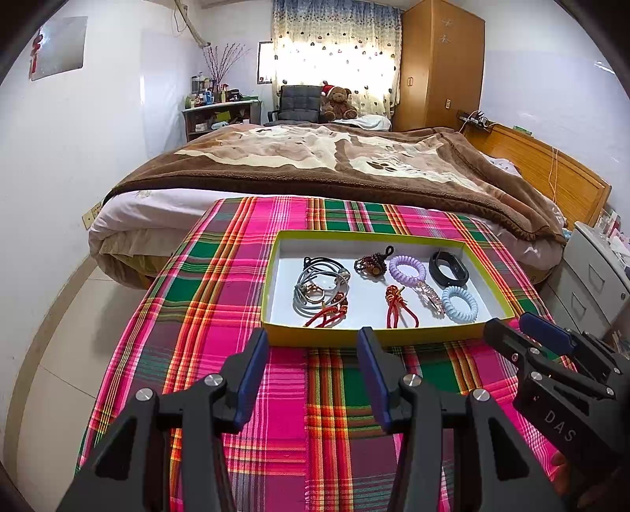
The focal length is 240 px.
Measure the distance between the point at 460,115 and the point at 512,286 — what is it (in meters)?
2.039

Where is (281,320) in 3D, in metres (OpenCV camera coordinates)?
(-0.030, 0.049, 0.236)

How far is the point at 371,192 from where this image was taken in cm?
56.0

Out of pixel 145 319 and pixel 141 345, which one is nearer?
pixel 141 345

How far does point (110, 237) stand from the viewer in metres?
0.523

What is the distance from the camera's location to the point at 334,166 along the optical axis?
80.7 centimetres

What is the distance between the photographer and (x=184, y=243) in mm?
323

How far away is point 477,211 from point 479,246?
0.914 ft

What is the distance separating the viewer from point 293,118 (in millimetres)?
2057

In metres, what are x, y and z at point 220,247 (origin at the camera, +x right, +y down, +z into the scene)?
(-0.128, -0.034, 0.325)

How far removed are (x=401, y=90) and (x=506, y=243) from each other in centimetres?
222.8

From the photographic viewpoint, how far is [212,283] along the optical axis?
271 mm

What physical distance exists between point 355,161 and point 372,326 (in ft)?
2.829

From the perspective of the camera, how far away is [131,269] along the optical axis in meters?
0.654

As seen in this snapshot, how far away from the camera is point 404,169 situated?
92.3 centimetres

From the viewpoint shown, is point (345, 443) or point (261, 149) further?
point (261, 149)

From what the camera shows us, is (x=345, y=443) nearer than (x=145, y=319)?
Yes

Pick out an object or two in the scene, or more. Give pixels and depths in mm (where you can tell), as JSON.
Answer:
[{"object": "brown blanket", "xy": [335, 162], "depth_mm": 844}, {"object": "purple coil tie", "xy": [408, 270]}, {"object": "sparkly clip", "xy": [430, 295], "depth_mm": 263}, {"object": "beaded charm", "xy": [370, 265], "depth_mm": 284}, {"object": "plaid cloth", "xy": [221, 299], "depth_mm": 252}, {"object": "black band", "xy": [449, 269]}]
